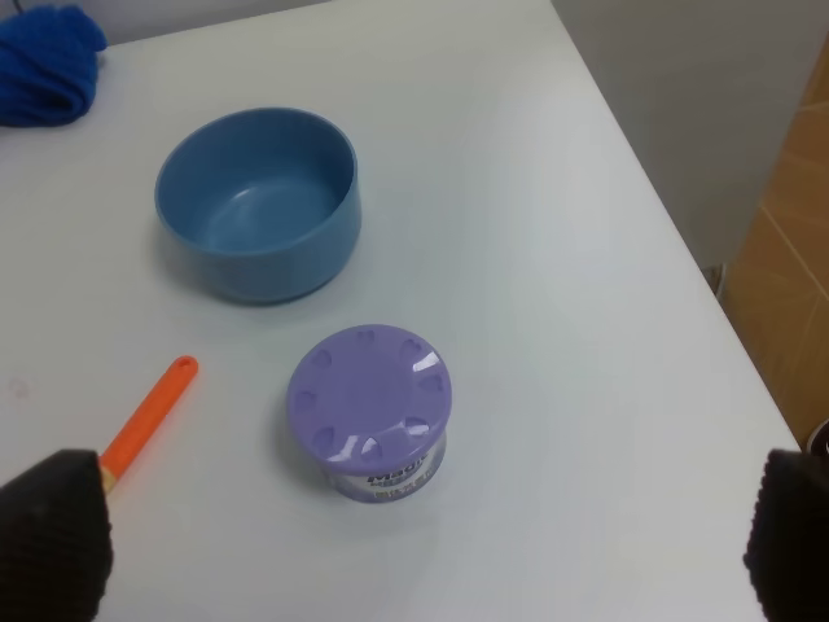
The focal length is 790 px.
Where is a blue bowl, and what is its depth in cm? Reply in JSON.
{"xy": [259, 200], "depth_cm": 49.7}
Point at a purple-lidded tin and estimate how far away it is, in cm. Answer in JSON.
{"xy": [373, 408], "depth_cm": 35.5}
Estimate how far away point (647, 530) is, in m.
0.374
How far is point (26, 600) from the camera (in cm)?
9.6
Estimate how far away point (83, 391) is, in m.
0.436
